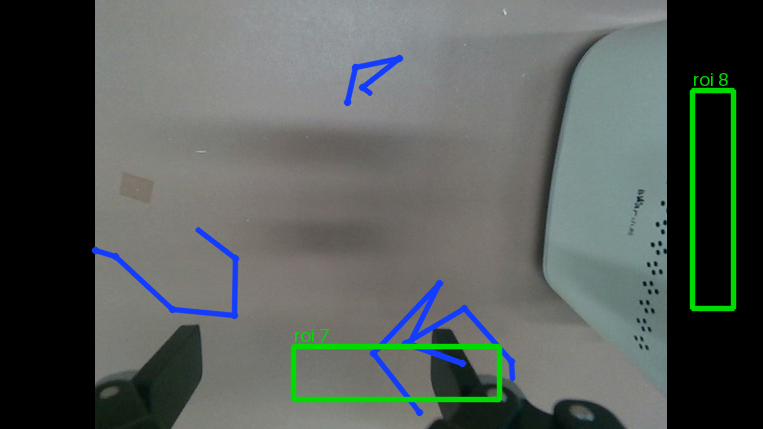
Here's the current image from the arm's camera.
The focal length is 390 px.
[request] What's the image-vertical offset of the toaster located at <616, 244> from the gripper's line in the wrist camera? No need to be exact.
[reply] 13 mm up
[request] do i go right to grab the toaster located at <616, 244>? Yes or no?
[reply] Yes
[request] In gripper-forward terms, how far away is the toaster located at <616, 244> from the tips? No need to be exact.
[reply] 107 mm
